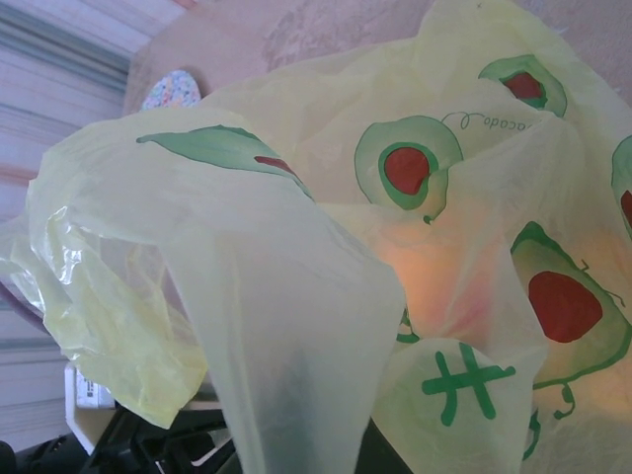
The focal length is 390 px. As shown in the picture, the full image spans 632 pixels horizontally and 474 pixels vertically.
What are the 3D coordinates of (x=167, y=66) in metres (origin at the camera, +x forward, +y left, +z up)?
(0.623, 0.236, 0.271)

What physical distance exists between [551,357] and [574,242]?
0.06 meters

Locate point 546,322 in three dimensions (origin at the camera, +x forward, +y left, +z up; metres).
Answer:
(0.190, -0.115, -0.043)

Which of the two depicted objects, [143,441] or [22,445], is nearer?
[143,441]

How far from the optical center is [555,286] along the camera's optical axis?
0.19 m

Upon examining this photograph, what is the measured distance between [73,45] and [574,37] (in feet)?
2.66

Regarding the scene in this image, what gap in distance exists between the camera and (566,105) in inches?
8.28

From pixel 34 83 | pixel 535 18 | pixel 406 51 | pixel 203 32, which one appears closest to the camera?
pixel 535 18

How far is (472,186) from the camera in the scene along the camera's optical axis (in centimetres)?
21.5

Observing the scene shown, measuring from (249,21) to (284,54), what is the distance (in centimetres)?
10.3

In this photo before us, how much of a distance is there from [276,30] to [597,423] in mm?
433

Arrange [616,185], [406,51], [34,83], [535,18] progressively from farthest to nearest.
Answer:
[34,83], [406,51], [535,18], [616,185]

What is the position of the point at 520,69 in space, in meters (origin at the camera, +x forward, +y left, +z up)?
(0.228, -0.122, 0.097)

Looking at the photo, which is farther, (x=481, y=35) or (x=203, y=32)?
(x=203, y=32)

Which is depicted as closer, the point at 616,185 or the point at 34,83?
the point at 616,185

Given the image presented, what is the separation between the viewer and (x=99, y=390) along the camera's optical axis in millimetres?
233

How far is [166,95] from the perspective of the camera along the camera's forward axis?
1.940ft

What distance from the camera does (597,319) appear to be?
0.599 feet

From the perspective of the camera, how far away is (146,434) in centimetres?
23.4

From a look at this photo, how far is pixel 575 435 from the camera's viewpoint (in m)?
0.18

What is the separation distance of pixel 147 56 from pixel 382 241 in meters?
0.66

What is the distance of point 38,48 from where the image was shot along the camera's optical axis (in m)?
0.69

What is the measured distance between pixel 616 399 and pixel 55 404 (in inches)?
33.94
